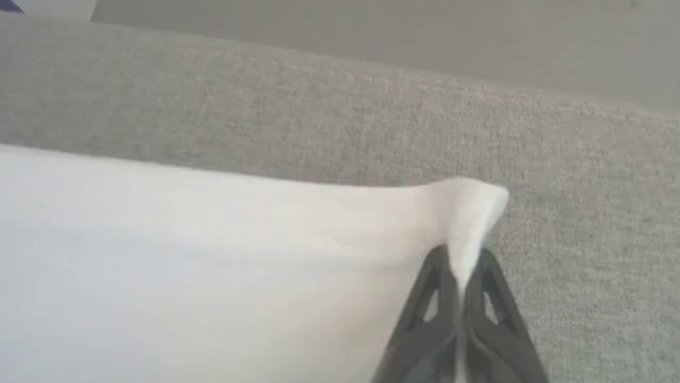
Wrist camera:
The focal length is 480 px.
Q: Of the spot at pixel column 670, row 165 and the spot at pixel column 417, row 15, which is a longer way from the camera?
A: That's the spot at pixel column 417, row 15.
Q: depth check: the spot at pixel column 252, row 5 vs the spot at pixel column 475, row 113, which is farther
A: The spot at pixel column 252, row 5.
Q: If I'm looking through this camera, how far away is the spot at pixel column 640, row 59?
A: About 529 millimetres.
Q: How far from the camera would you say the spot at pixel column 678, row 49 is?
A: Depth: 529 millimetres.
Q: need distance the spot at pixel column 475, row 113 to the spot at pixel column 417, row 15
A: Looks like 472 millimetres.
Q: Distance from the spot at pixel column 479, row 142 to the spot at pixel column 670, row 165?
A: Straight line: 60 millimetres.
